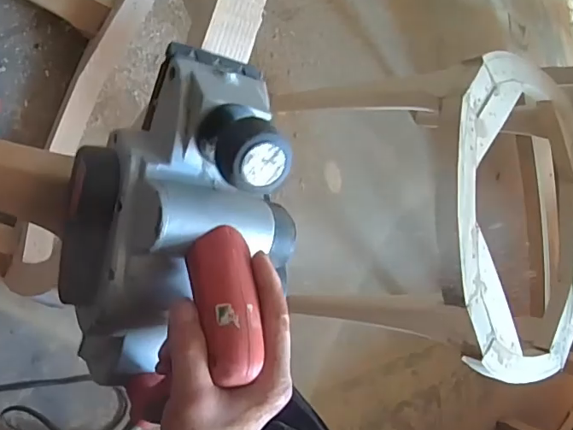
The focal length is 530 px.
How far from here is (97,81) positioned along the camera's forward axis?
0.780 meters

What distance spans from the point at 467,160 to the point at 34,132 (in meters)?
0.646

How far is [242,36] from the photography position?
1.394 feet

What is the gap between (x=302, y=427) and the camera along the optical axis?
0.571m

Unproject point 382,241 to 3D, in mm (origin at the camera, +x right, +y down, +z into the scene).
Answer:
(229, 52, 1236)

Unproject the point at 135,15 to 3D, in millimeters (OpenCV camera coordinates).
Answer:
(-205, -316, 756)

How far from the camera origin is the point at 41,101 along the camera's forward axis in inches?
30.55

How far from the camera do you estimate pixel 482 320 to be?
0.707 m

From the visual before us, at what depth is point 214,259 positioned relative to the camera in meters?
0.320

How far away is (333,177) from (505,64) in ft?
1.595

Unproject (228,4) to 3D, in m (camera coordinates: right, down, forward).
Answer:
(-0.035, -0.177, 0.418)

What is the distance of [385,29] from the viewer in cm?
124.5

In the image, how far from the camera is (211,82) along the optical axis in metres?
0.341

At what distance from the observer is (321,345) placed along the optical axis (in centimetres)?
112.1
